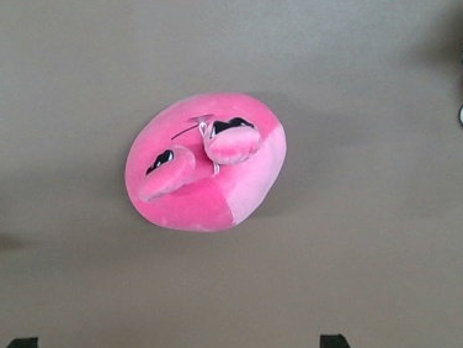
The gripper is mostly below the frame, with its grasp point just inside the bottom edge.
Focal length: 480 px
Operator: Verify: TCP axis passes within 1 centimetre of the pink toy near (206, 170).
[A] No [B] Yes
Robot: [A] No
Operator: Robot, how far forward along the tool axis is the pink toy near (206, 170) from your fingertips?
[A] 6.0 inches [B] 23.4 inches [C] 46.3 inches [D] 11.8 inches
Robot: [D] 11.8 inches
